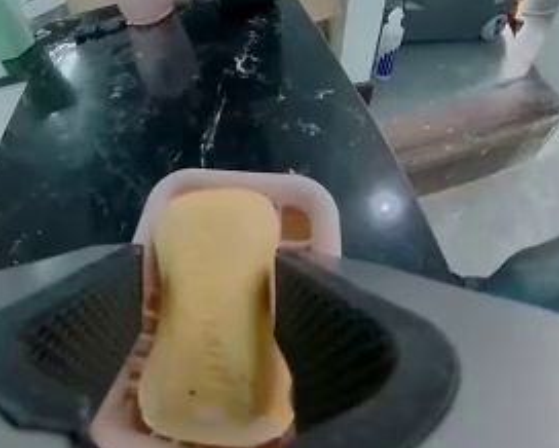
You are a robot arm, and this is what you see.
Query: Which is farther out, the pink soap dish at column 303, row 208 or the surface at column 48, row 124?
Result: The surface at column 48, row 124.
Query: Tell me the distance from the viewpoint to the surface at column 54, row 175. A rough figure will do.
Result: Approximately 18 centimeters.
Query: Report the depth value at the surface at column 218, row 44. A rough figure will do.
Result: Approximately 23 centimeters.
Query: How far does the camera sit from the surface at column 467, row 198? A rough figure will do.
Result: Approximately 104 centimeters.
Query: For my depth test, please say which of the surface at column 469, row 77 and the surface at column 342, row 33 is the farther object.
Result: The surface at column 469, row 77.
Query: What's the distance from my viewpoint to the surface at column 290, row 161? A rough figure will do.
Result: Approximately 18 centimeters.
